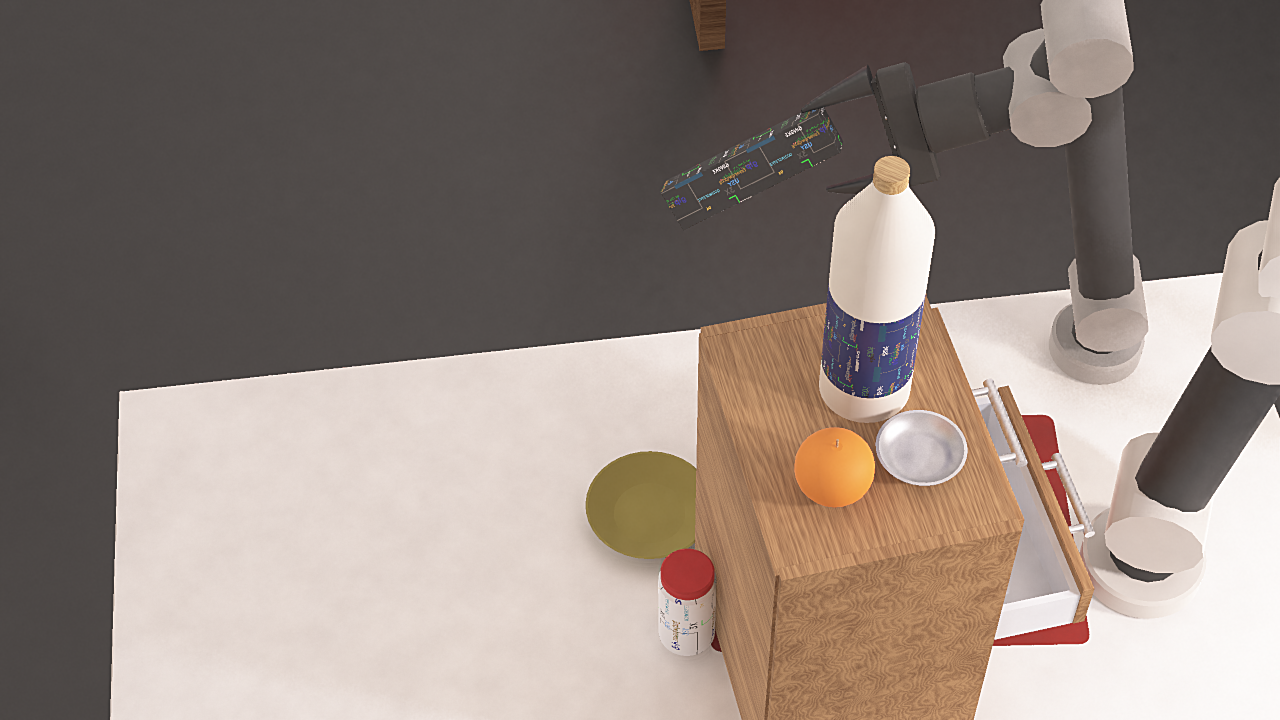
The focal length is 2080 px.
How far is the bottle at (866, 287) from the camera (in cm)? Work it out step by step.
True span ~ 8.6 cm
Endpoints: (828, 284), (925, 294)
Span in pixels = sqrt((925 - 828)**2 + (294 - 284)**2) = 98 px
Distance = focal length * true span / span in pixels = 2080 * 8.6 / 98 = 182.5 cm
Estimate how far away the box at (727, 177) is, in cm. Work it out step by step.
True span ~ 20.6 cm
Endpoints: (670, 207), (833, 125)
Span in pixels = sqrt((833 - 670)**2 + (207 - 125)**2) = 182 px
Distance = focal length * true span / span in pixels = 2080 * 20.6 / 182 = 235.4 cm
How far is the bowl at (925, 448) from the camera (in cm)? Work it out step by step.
True span ~ 8.4 cm
Endpoints: (876, 448), (966, 448)
Span in pixels = 966 - 876 = 90 px
Distance = focal length * true span / span in pixels = 2080 * 8.4 / 90 = 194.1 cm
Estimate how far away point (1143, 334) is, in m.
2.46
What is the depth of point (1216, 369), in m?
2.03
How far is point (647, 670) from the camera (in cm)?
230.2
